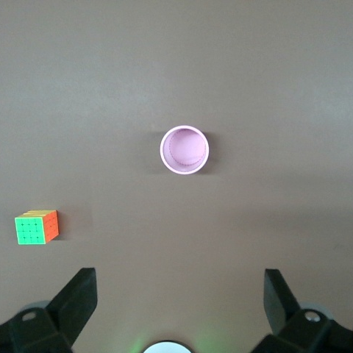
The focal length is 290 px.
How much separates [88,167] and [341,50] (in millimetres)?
589

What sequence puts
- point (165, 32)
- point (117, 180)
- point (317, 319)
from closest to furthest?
point (317, 319) → point (165, 32) → point (117, 180)

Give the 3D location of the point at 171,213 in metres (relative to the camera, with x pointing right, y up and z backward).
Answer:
(-0.010, -0.084, -0.647)

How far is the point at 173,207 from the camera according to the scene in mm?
644

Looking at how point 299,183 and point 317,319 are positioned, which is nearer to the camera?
point 317,319

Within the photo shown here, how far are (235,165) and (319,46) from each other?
0.976 ft

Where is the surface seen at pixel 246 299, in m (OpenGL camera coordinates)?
(0.166, -0.292, -0.663)

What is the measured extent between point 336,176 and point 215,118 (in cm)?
29.5

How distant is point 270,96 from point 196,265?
41.1 centimetres

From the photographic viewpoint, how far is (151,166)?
0.635 m

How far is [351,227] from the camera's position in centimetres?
61.4

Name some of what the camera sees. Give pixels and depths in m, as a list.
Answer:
- pink cup [185, 149]: 0.612 m

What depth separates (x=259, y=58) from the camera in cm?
57.6

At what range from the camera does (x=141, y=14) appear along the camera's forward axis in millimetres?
585

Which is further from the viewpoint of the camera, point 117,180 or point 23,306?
point 23,306

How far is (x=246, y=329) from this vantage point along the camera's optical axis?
0.676 m

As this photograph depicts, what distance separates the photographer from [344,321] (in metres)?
0.650

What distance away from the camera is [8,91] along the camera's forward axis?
25.06 inches
